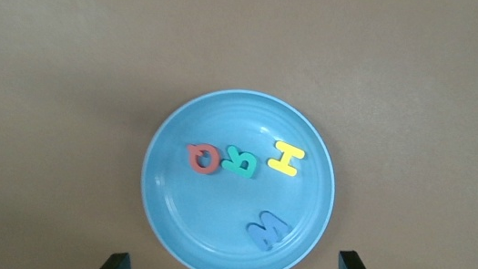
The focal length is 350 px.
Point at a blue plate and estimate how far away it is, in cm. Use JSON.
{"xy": [239, 204], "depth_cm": 37.8}
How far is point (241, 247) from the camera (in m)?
0.376
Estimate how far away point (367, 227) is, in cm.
37.3
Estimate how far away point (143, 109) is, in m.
0.387
